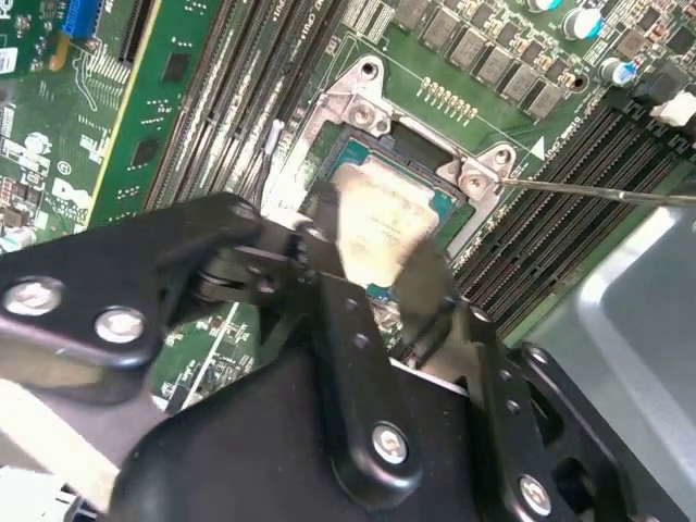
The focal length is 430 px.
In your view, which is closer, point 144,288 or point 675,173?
point 144,288

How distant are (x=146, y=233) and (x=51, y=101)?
0.351ft

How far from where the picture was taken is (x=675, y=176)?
0.509 ft

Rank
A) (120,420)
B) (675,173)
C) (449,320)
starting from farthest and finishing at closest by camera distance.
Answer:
1. (675,173)
2. (449,320)
3. (120,420)

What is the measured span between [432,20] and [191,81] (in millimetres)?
79

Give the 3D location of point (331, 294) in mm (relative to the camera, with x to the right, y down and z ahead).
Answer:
(-3, 7, 88)

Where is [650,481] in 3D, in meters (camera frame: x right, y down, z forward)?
(0.063, 0.046, 0.089)

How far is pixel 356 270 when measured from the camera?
171mm

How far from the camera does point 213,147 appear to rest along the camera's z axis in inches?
6.08

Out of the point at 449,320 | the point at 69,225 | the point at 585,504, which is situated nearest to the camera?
the point at 585,504

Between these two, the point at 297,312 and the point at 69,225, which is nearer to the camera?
the point at 297,312

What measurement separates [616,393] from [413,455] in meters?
0.117

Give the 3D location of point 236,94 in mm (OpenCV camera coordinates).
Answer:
(-37, -56, 145)

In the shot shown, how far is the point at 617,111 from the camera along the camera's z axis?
13.8 centimetres

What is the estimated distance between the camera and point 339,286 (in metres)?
0.092

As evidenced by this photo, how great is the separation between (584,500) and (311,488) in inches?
2.55

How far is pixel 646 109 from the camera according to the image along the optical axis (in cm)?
13.5

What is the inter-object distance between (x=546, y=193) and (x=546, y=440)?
9.2 cm

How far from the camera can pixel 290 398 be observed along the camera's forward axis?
0.225 ft

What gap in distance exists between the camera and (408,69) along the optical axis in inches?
5.55

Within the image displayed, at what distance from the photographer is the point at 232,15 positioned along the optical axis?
0.439 ft

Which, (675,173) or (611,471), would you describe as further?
(675,173)
